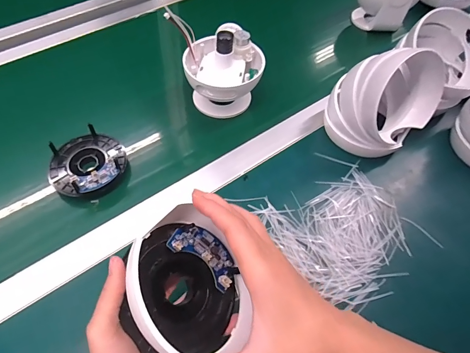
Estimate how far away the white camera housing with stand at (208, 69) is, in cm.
47.6
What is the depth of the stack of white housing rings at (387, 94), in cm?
41.2
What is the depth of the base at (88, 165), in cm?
43.0
